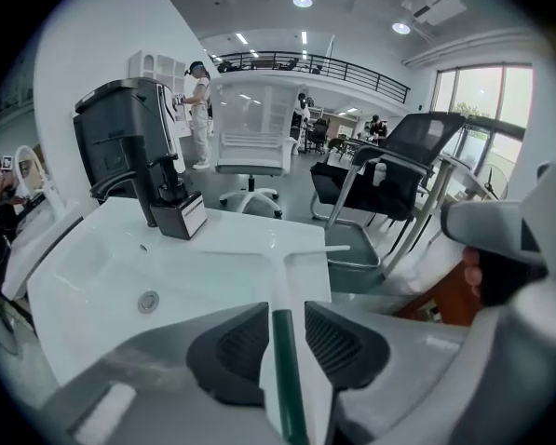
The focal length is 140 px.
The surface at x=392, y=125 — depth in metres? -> 3.82 m
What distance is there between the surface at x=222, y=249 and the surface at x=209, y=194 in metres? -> 1.27 m
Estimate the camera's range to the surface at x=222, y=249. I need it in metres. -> 0.21 m
